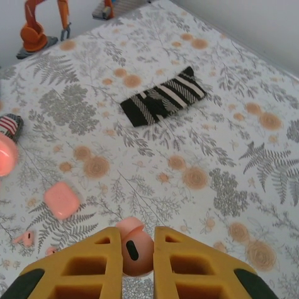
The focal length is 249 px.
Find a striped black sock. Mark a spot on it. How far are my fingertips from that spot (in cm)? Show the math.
Where the fingertips would meet: at (138, 240), depth ≈ 9.4 cm
Striped black sock: at (164, 101), depth ≈ 49.9 cm
Ahead = object depth - fingertip depth = 49.9 - 9.4 = 40.5 cm
Right of the fingertips ≈ 5.4 cm
Down from the fingertips ≈ -13.4 cm
Distance = sqrt(ahead^2 + right^2 + down^2) = sqrt(40.5^2 + 5.4^2 + (-13.4)^2) = 43.0 cm
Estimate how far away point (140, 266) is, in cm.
8.4
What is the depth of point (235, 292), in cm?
5.5
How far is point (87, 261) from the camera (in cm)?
7.2
